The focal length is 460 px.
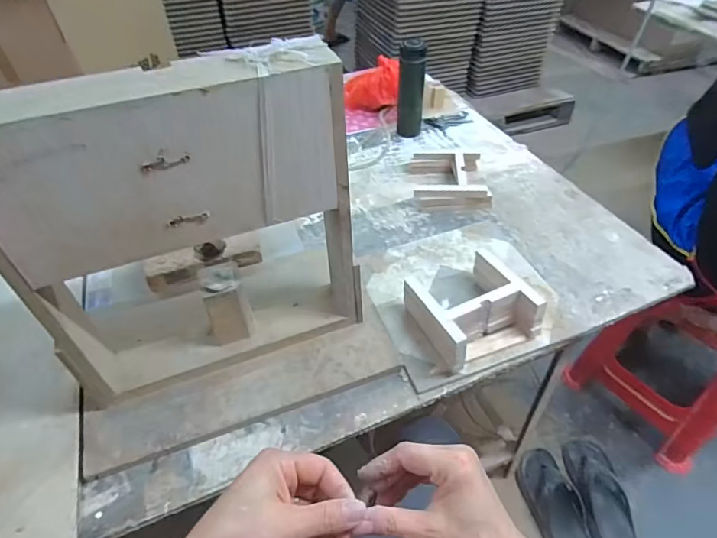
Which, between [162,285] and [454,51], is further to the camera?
[454,51]

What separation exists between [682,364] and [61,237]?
5.281ft

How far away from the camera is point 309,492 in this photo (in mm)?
394

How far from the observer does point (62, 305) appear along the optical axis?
0.565 m

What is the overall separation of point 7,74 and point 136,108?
1.114 meters

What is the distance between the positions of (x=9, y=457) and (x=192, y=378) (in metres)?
0.246

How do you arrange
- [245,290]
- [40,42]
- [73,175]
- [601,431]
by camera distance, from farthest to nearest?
[601,431], [40,42], [245,290], [73,175]

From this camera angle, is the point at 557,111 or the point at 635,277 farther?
the point at 557,111

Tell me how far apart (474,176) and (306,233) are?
0.406m

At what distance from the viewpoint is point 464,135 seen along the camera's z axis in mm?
1161

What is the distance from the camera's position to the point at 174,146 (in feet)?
1.479

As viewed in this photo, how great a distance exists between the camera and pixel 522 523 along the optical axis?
3.731ft

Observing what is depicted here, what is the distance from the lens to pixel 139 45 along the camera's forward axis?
4.237ft

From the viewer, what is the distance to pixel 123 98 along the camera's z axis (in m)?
0.407

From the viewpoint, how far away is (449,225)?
0.929 m

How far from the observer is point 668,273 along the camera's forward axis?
80.7 centimetres

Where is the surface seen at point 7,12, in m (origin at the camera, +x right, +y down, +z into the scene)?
(-0.813, -0.594, 1.057)

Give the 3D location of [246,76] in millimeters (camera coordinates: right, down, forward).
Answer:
(-107, -184, 434)

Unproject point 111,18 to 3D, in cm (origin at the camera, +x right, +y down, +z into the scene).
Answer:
(-65.1, -66.1, 120.5)

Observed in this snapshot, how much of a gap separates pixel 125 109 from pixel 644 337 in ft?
5.192

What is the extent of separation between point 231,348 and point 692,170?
101.7 centimetres

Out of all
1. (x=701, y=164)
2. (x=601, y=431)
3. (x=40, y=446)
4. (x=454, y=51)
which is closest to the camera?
(x=40, y=446)

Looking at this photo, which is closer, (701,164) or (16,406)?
(16,406)
